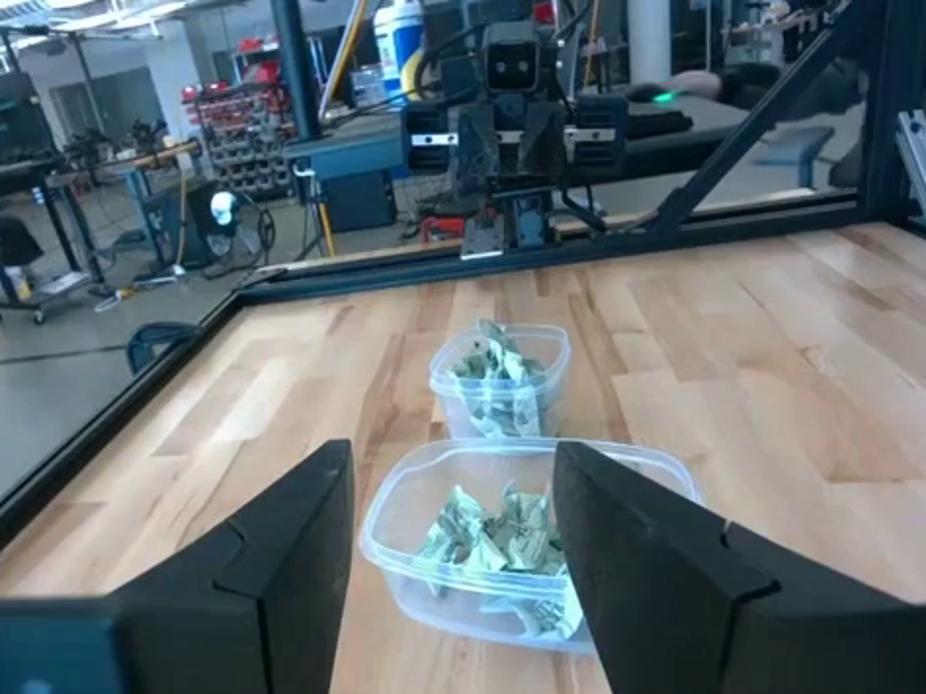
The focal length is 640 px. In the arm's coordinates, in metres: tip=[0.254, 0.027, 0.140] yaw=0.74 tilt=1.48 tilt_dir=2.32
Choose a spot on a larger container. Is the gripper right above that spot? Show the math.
Larger container: at (452, 616)
Going straight down, the gripper lands: below the picture
Offset right in the picture ≈ -0.012 m
Offset up in the picture ≈ 0.084 m
Picture right, in the arm's axes = (cos(yaw), sin(yaw)) = (cos(0.74), sin(0.74)) = (0.738, 0.674)
Picture up, in the arm's axes = (-sin(yaw), cos(yaw)) = (-0.674, 0.738)
Move = offset right × picture right + offset up × picture up = -0.012 × (0.738, 0.674) + 0.084 × (-0.674, 0.738) = (-0.065, 0.054) m
New position = tip + move = (0.254, 0.027) + (-0.065, 0.054) = (0.189, 0.081) m
Length of the move = √((-0.065)² + 0.054²) = 0.085 m
Lined up (within 0.02 m)? 0.085 ≥ 0.02, so no
